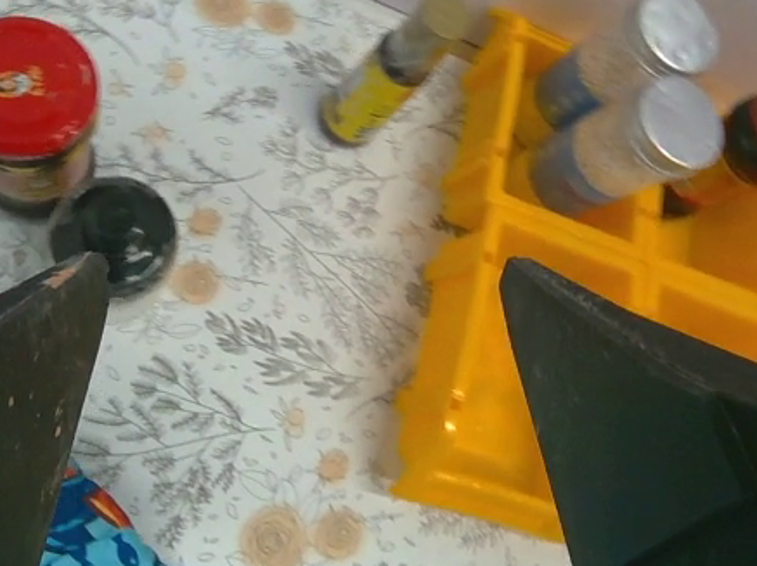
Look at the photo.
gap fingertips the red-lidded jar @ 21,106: 19.4 centimeters.
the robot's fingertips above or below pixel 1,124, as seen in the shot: Below.
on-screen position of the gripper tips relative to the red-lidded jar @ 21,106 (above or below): Below.
